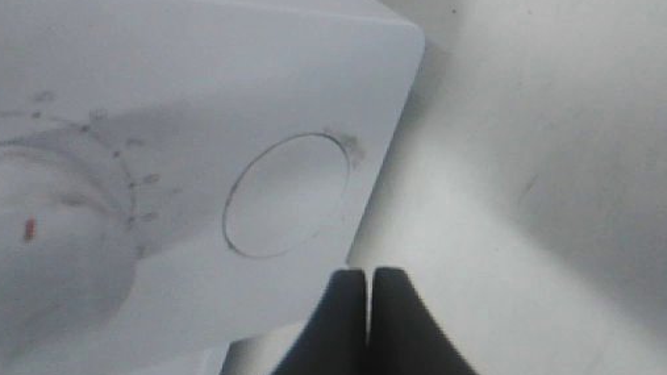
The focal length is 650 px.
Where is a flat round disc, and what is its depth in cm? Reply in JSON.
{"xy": [286, 196], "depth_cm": 15.4}
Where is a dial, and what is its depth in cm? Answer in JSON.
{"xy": [20, 253], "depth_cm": 9.9}
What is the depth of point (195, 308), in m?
0.155
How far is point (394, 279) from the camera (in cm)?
11.2
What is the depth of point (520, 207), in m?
0.162
